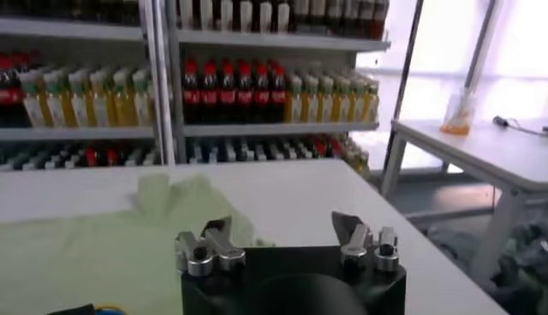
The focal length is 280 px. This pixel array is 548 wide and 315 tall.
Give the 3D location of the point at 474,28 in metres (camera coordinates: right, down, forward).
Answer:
(1.394, -0.937, 1.960)

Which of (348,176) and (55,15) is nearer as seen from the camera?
(348,176)

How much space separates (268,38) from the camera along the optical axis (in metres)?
1.099

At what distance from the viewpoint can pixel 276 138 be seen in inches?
59.55

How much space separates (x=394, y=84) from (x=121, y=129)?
5.358ft

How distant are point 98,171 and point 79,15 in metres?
0.717

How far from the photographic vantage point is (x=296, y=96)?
122.0 centimetres

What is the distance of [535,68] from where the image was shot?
2264mm

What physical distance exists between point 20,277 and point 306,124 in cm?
105.6

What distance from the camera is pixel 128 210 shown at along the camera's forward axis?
488mm

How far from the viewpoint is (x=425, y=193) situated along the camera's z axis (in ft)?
7.236

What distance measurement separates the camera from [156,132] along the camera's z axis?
1.050m

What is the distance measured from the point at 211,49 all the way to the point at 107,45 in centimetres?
46.2

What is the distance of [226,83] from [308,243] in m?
0.866

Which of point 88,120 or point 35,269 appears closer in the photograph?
point 35,269

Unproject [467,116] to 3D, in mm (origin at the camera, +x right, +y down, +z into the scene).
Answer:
(699, -167, 1024)

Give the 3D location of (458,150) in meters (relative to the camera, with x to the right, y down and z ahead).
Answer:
(0.576, -0.038, 0.884)

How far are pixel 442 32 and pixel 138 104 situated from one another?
77.52 inches

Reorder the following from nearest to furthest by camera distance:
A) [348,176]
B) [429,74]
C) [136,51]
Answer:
[348,176] → [136,51] → [429,74]

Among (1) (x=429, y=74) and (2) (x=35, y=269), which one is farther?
(1) (x=429, y=74)

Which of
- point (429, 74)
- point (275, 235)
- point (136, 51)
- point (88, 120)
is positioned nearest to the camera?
point (275, 235)

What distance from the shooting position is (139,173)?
2.002ft

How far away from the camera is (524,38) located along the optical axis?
211.2 centimetres
